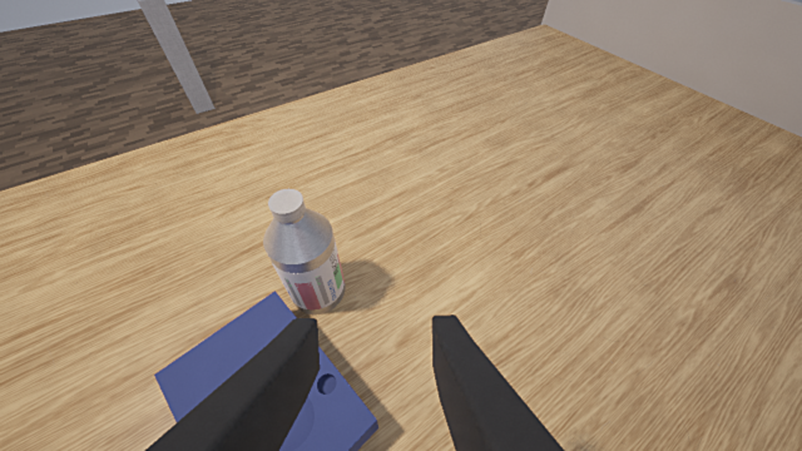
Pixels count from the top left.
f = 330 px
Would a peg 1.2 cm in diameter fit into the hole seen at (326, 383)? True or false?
True.

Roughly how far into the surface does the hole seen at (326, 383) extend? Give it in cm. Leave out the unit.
1.0

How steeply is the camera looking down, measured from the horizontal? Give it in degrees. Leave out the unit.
52

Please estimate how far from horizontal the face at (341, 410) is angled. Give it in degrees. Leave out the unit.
0

